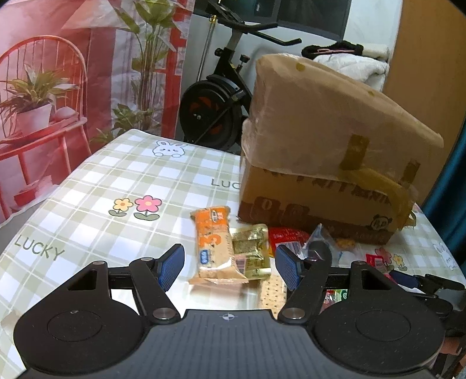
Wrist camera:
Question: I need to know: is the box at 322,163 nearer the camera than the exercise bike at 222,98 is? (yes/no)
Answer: yes

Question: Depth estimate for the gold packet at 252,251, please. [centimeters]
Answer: 26.6 cm or so.

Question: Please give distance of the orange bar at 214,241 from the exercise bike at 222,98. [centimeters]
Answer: approx 110.5 cm

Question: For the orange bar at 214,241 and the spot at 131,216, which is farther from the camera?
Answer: That would be the spot at 131,216.

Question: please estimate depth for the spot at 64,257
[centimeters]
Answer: Depth: 20.4 cm.

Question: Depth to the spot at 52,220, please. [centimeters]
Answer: About 24.1 cm from the camera.

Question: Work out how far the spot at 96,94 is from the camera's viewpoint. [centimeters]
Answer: I'd estimate 67.6 cm.

